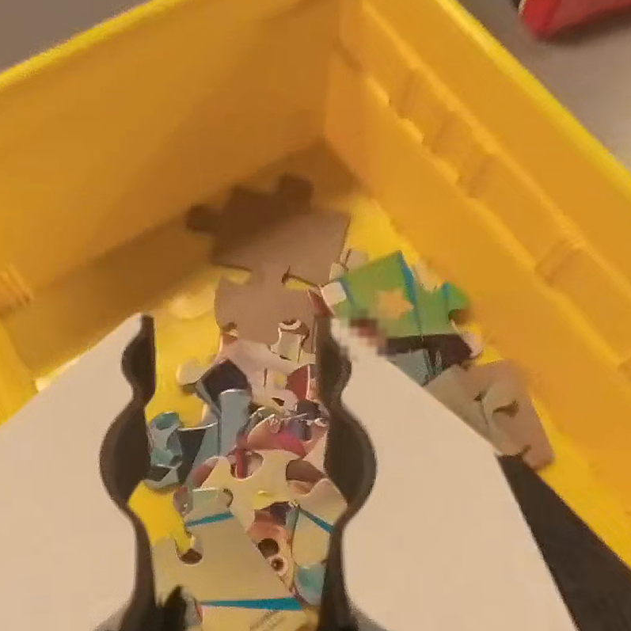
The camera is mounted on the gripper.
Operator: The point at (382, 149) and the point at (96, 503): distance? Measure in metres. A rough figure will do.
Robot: ~0.25 metres
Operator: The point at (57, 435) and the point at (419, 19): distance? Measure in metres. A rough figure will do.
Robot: ~0.22 metres
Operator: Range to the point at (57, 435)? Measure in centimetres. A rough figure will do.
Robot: ~9 centimetres
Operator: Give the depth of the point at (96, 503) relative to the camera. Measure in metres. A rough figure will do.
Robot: ~0.08 metres
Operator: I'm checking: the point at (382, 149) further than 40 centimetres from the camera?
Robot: no
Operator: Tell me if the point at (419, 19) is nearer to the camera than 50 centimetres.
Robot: yes
